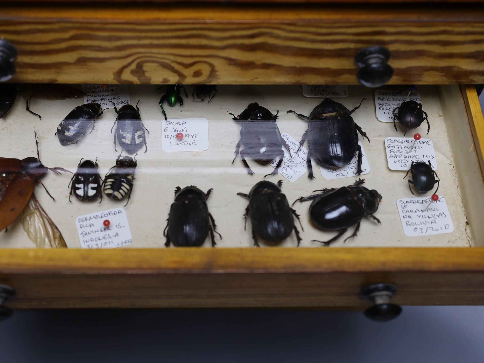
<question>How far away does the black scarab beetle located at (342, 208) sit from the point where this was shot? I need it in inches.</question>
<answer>The depth is 12.5 inches.</answer>
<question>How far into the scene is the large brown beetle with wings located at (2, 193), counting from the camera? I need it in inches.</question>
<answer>Around 12.7 inches.</answer>
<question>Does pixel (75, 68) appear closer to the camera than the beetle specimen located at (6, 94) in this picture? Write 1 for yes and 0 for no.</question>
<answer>1</answer>
